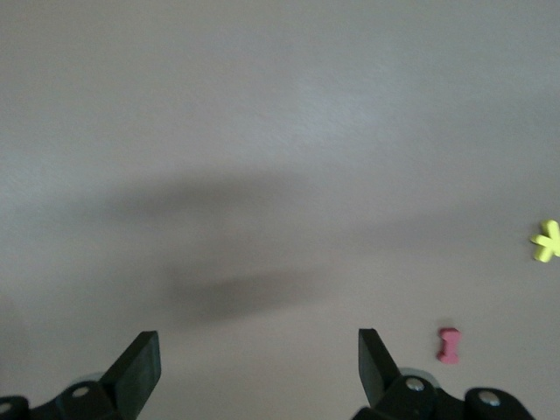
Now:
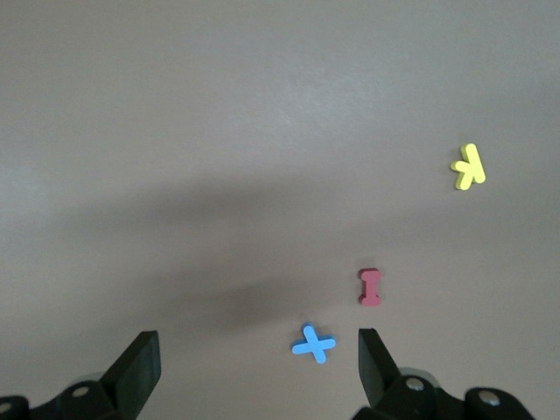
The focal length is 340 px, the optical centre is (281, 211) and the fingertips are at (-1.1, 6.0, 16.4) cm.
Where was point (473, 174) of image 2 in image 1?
[554, 248]
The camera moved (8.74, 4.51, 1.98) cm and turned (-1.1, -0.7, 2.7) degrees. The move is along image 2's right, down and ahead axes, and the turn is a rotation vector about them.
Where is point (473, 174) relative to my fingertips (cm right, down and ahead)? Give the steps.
Same point in image 1: (554, 248)
Lens distortion: small
Without the rotation = (554, 248) rotated by (1.1, 0.7, -2.7) degrees = (562, 229)
Disparity in x = 562 - 473 = 89 px
Pixels from centre = 562 - 281 = 281 px
Depth = (focal length * move right - pixels from centre * move ahead) / disparity = (340 * 8.74 - 281 * 1.98) / 89 = (2971.6 - 556.38) / 89 = 2415.22 / 89 = 27.1 cm
Right of the camera ~ 15.5 cm
Down from the camera ~ -3.0 cm
Offset = (right, down, depth) - fingertips = (15.5, -3.0, 27.1) - (-1.1, 6.0, 16.4) = (16.6, -9.0, 10.7) cm
Between the fingers? no
